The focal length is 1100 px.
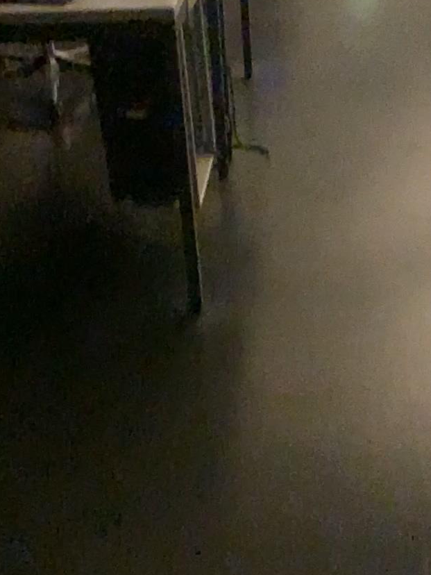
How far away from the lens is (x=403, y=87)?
3.84 m

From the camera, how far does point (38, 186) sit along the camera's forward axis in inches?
130

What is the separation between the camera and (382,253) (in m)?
2.79

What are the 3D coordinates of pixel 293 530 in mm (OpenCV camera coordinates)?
(139, 429, 1949)

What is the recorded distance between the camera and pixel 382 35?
4.36m

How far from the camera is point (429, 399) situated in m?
2.24

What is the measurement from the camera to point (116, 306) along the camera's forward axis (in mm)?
2664

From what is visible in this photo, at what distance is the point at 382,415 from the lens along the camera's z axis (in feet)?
7.26

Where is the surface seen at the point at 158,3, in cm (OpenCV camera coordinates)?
(-12, -62, 239)

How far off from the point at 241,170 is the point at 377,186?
0.42 m

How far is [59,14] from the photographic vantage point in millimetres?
2354

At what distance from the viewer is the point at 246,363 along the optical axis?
2.41 m

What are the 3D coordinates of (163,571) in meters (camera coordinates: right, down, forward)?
(-0.09, 0.48, 1.88)
